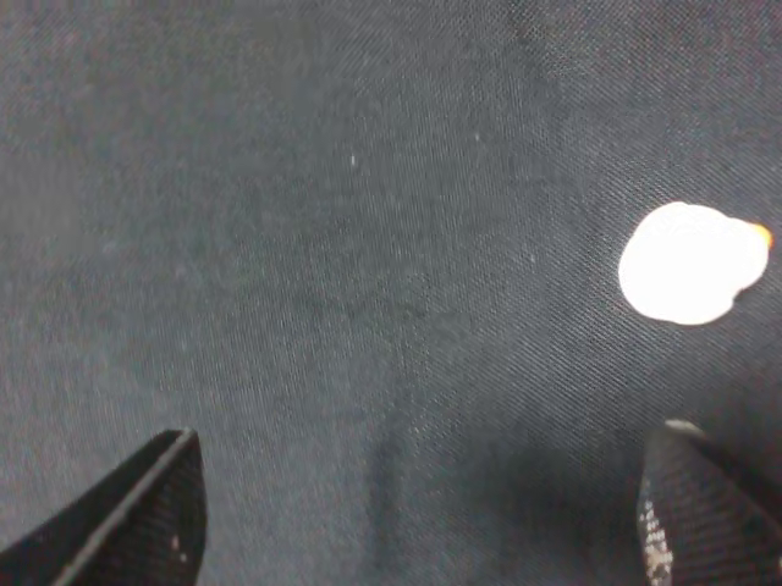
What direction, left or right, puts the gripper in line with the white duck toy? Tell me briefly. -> It's right for the white duck toy.
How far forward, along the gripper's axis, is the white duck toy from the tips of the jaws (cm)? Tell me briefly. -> The white duck toy is 15.3cm ahead.
